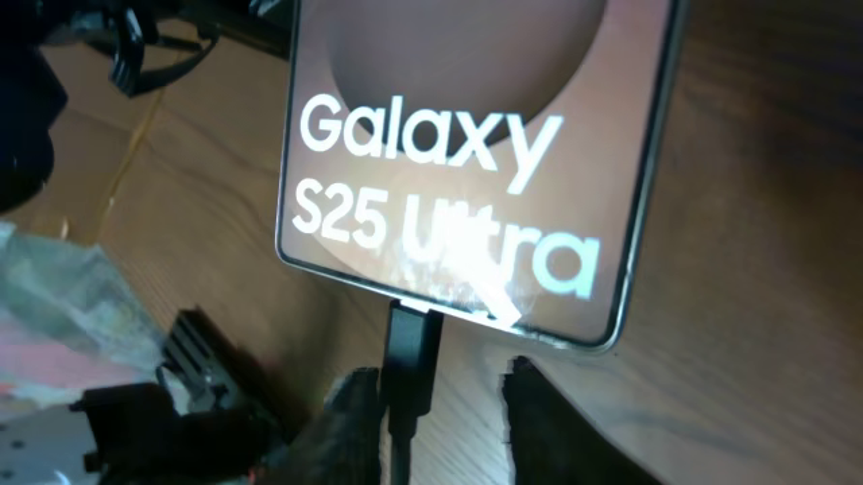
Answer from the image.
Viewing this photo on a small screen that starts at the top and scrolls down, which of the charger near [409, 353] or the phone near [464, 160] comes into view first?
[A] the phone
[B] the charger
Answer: A
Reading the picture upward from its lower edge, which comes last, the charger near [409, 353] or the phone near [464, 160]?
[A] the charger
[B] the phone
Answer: B
